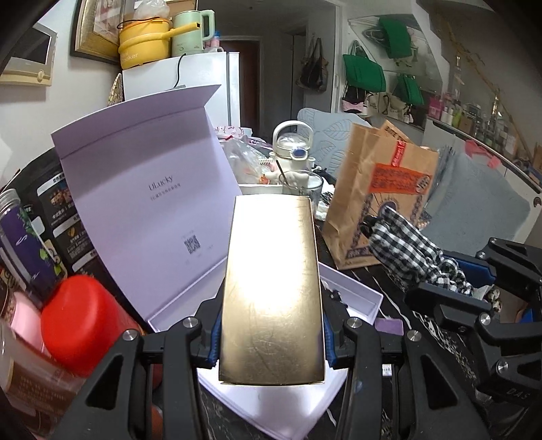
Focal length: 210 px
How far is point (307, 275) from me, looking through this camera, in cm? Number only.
9.3
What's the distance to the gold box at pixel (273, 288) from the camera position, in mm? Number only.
90
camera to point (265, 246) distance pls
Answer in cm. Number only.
10.1
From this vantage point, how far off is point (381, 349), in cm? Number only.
5.9
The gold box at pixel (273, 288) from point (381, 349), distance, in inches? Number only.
2.1
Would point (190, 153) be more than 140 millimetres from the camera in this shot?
Yes
